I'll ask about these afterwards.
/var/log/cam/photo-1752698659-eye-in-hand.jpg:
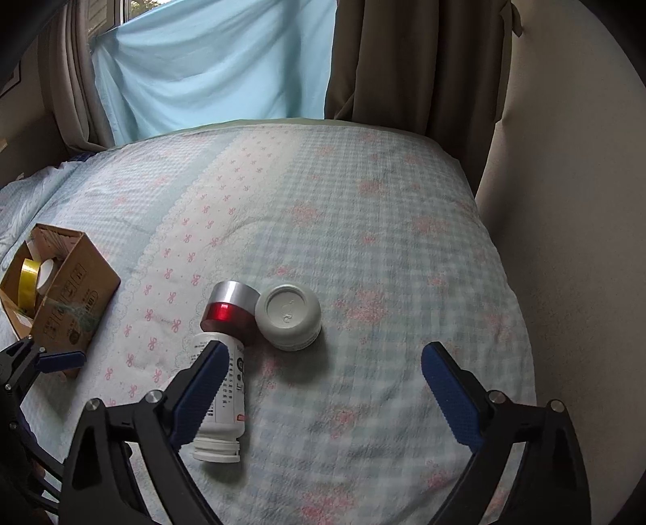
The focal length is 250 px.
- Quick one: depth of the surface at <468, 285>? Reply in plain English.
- Approximately 25.3 centimetres.
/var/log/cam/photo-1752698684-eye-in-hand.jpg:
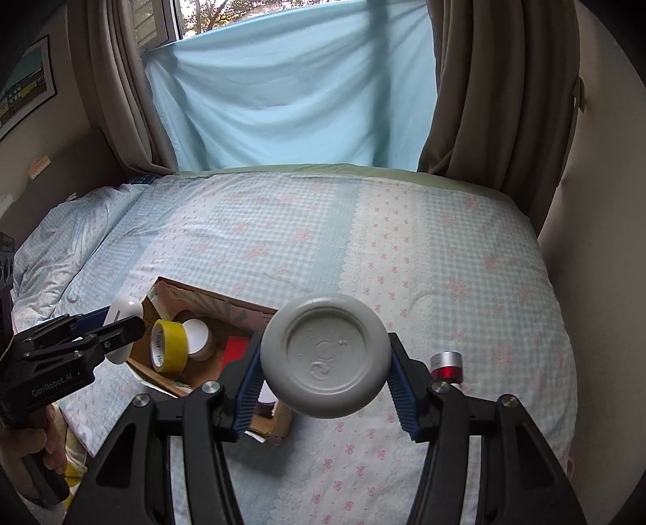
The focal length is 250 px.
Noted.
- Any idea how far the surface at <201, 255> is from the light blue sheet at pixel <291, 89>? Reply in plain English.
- My estimate is 71.0 centimetres.
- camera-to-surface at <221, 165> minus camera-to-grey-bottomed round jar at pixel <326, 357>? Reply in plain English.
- About 101.5 centimetres further away.
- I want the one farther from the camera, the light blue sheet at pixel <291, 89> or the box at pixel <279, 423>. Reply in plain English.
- The light blue sheet is the more distant one.
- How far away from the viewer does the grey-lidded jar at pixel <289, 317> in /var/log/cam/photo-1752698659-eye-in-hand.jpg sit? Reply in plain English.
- About 19.2 centimetres from the camera.
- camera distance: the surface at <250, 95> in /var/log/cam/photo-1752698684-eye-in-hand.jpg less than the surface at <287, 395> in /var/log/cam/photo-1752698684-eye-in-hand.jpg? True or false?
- false
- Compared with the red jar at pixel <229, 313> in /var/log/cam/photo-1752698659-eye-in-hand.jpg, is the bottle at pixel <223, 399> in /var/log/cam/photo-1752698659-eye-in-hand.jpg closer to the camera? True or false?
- true
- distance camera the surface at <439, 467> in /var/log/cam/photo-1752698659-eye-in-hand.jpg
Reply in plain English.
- Depth: 14.0 centimetres.
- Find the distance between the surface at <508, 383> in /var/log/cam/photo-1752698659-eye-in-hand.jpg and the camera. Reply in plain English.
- I'd say 17.9 centimetres.
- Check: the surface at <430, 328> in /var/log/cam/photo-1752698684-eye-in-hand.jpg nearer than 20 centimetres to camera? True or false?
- false
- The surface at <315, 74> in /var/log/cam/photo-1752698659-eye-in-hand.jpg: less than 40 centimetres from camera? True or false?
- false
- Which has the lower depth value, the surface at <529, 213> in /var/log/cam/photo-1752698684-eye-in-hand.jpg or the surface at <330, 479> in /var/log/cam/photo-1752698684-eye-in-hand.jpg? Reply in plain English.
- The surface at <330, 479> in /var/log/cam/photo-1752698684-eye-in-hand.jpg is closer.
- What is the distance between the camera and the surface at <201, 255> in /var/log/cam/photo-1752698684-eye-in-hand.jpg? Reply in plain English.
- Estimated at 56.3 centimetres.
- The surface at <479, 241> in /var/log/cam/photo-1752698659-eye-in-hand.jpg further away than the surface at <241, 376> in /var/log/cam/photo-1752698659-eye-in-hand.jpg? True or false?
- true
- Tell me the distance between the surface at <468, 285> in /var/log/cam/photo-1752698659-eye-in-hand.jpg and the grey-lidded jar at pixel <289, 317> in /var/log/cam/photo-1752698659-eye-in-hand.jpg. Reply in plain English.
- approx 20.6 centimetres
